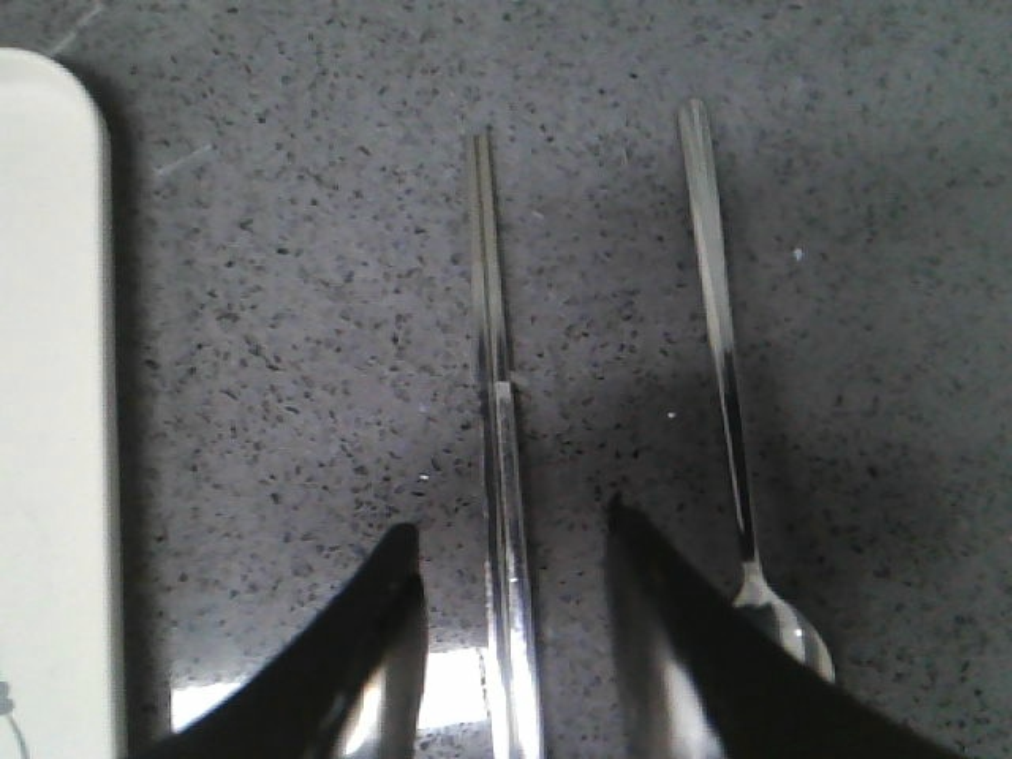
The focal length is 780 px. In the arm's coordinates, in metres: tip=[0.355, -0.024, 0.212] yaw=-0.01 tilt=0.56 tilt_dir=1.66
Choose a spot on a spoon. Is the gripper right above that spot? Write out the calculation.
Spoon: at (756, 601)
Spot straight below the gripper: (541, 547)
Error right in the image ≈ 0.056 m
Error up in the image ≈ -0.014 m
Image right, in the arm's axes = (cos(yaw), sin(yaw)) = (cos(-0.01), sin(-0.01)) = (1.000, -0.010)
Image up, in the arm's axes = (-sin(yaw), cos(yaw)) = (0.010, 1.000)
Move = error right · image right + error up · image up = 0.056 · (1.000, -0.010) + (-0.014) · (0.010, 1.000) = (0.056, -0.015) m
Target = tip + move = (0.355, -0.024) + (0.056, -0.015) = (0.411, -0.039) m
Distance to move = √(0.056² + (-0.015)²) = 0.058 m
Lined up (within 0.02 m)? 0.058 ≥ 0.02, so no
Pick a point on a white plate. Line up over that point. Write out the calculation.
White plate: at (57, 462)
Spot straight below the gripper: (541, 547)
Error right in the image ≈ -0.136 m
Error up in the image ≈ 0.026 m
Image right, in the arm's axes = (cos(yaw), sin(yaw)) = (cos(-0.01), sin(-0.01)) = (1.000, -0.010)
Image up, in the arm's axes = (-sin(yaw), cos(yaw)) = (0.010, 1.000)
Move = error right · image right + error up · image up = -0.136 · (1.000, -0.010) + 0.026 · (0.010, 1.000) = (-0.136, 0.027) m
Target = tip + move = (0.355, -0.024) + (-0.136, 0.027) = (0.219, 0.003) m
Distance to move = √((-0.136)² + 0.027²) = 0.139 m
Lined up before the move (within 0.02 m)? 0.139 ≥ 0.02, so no
